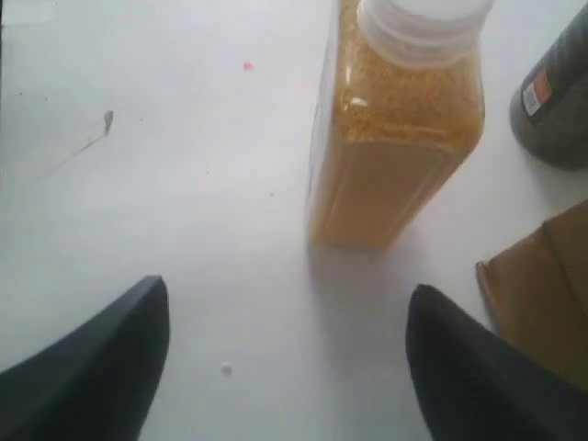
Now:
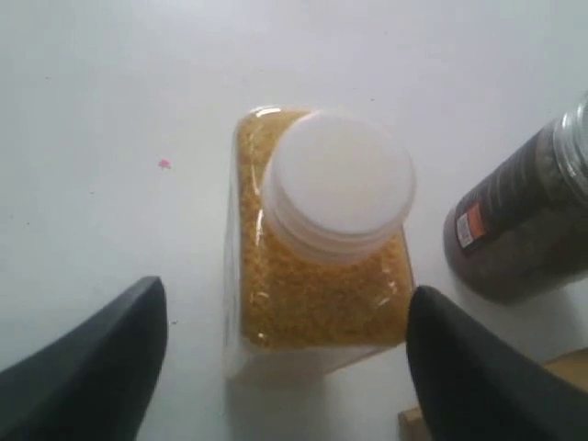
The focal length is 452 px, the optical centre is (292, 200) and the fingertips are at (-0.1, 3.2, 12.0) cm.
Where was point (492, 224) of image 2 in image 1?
[560, 81]
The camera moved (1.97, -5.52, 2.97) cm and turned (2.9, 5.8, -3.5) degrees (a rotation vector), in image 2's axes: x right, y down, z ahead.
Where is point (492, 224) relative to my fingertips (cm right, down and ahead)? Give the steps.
Match in image 1: (560, 81)
Lens distortion: small
With the camera's turn undone = (560, 81) rotated by (-2.9, -5.8, 3.5) degrees = (505, 125)
Parallax in y = 125 - 224 = -99 px
Pixels from centre = 125 - 200 = -75 px
Depth = (focal length * move down - pixels from centre * move ahead) / parallax = (452 * (-5.52) - (-75) * 2.97) / (-99) = (-2495.04 - (-222.75)) / (-99) = -2272.29 / (-99) = 23.0 cm
Right of the camera = (x - centre x) * depth / focal length = (492 - 292) * 23.0 / 452 = 10.2 cm
Down from the camera = (y - centre y) * depth / focal length = (224 - 200) * 23.0 / 452 = 1.2 cm
From the fingertips = (right, down, depth) - fingertips = (10.2, 1.2, 23.0) - (-0.1, 3.2, 12.0) = (10.3, -2.0, 11.0) cm
Between the fingers? no
